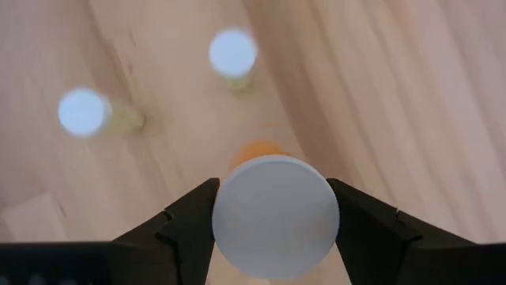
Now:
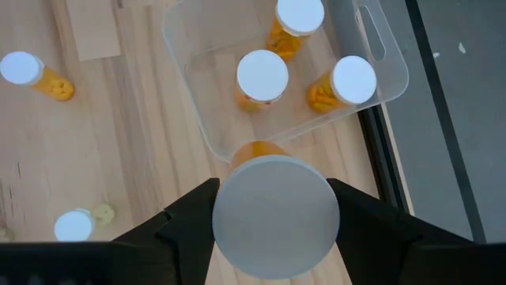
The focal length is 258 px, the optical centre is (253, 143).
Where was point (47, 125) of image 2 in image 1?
out of view
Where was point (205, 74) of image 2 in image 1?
out of view
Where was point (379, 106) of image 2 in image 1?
out of view
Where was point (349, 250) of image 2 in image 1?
on the gripper
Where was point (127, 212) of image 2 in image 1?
[264, 71]
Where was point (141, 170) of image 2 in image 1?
[271, 15]
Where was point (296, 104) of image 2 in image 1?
out of view
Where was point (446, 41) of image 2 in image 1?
out of view
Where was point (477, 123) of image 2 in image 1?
out of view
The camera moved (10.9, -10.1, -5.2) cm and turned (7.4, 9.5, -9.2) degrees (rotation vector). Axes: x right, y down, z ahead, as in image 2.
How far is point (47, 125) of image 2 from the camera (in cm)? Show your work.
In image 1: out of view, so can't triangulate
Estimated depth ~ 25.3 cm
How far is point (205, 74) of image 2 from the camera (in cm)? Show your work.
In image 1: out of view, so can't triangulate
Estimated depth ~ 28.5 cm
